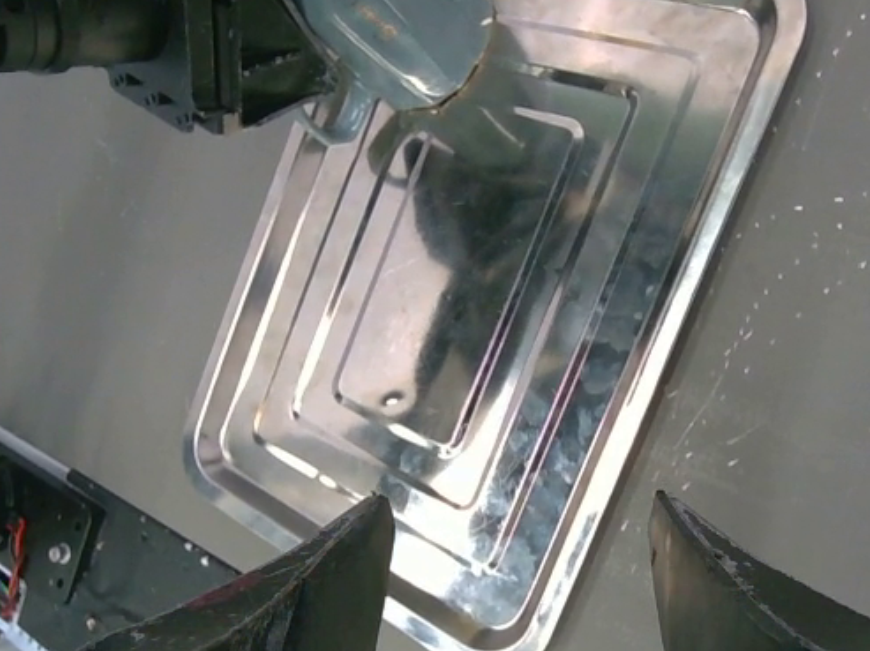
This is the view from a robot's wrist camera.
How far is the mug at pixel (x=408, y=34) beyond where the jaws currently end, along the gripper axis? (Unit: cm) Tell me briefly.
Something like 26.6 cm.
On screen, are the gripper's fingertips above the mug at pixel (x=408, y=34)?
No.
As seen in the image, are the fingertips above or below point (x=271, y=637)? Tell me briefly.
The fingertips appear above point (x=271, y=637) in the image.
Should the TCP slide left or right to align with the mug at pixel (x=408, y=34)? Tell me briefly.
Pretty sure it's left.
